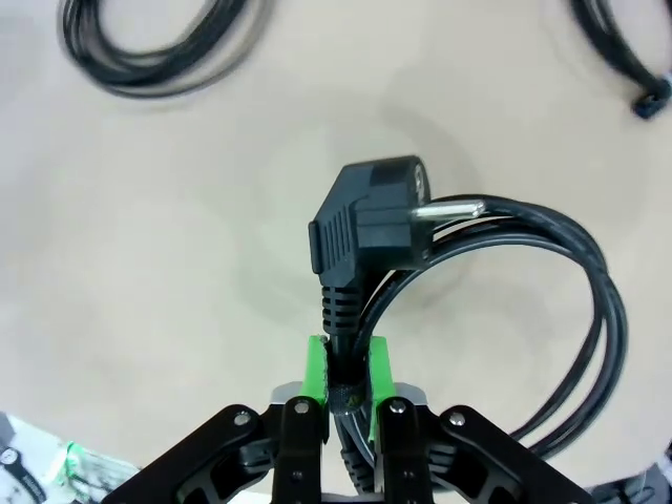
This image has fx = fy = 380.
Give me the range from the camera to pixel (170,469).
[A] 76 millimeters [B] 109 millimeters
A
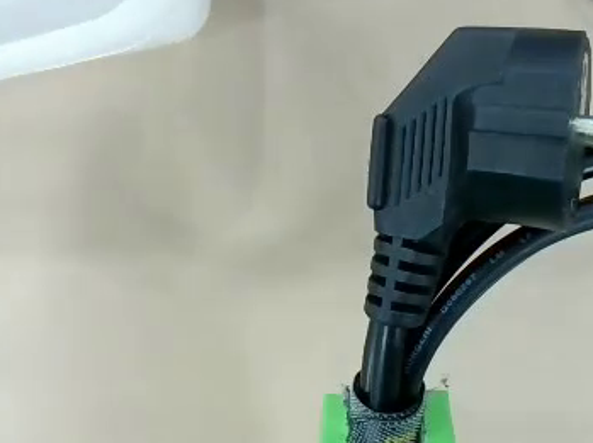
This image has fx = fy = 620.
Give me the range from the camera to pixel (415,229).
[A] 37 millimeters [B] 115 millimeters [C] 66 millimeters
B
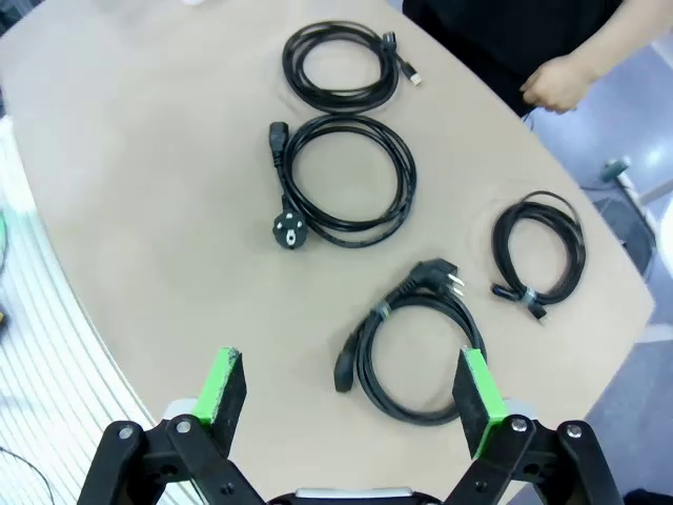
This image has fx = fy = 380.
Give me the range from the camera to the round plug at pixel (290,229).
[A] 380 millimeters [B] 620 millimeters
A
